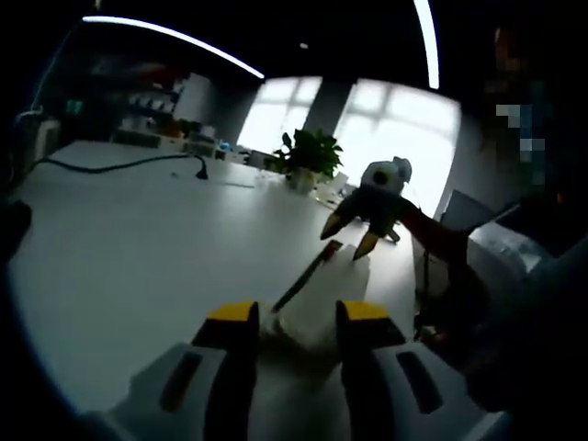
Q: distance camera the surface at (335, 88)
Measure in centimeters. Roughly is fine. Number only.
A: 279
Q: What's the camera depth reading for the surface at (186, 164)? Measure in centimeters. Roughly is fine. Number only.
A: 64
Q: Quick one: the surface at (168, 243) nearer the lens than the surface at (192, 277)?
A: no
